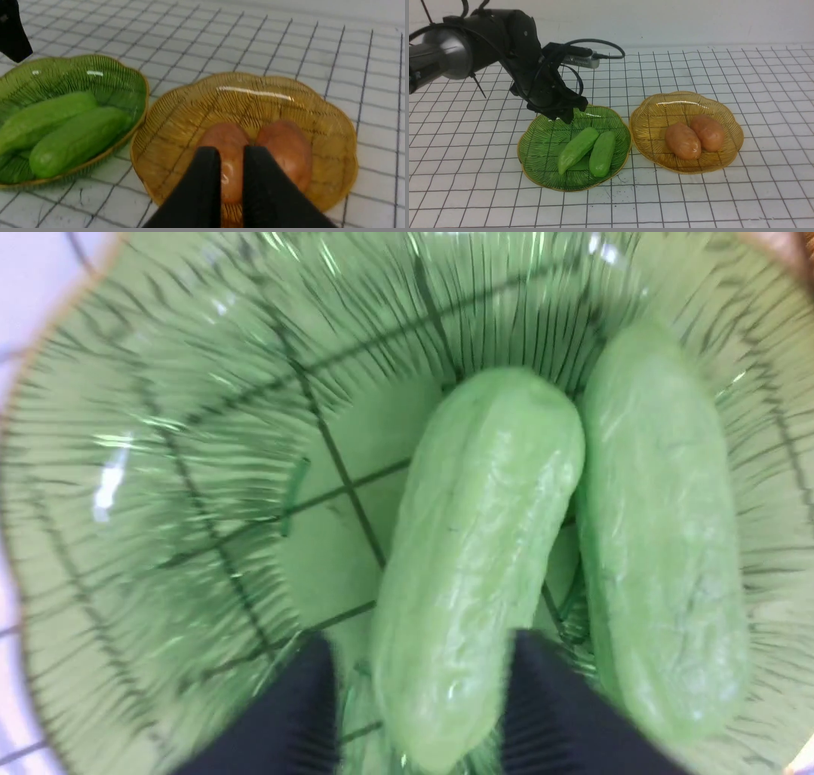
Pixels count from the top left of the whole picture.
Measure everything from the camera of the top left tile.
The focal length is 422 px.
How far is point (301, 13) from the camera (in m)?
0.807
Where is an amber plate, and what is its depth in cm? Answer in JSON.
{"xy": [255, 93], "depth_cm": 55.4}
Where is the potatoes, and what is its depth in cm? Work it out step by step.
Pixel: (287, 149)
Edge pixels: (266, 125), (311, 171)
Apparent size = √((311 - 266)² + (171 - 125)²) = 64 px
True size ≈ 6.3 cm
Depth = focal length × true size / apparent size = 422 × 6.3 / 64 = 41.5 cm
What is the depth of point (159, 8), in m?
0.848
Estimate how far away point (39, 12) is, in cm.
84.9
